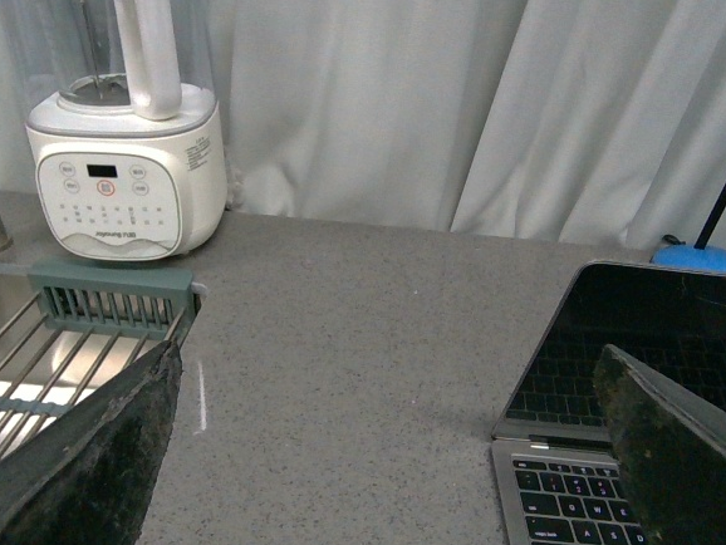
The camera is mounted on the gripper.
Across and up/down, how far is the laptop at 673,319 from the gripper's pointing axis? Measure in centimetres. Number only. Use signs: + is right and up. [19.1, -10.9]
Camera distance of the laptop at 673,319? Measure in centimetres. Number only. 29.7
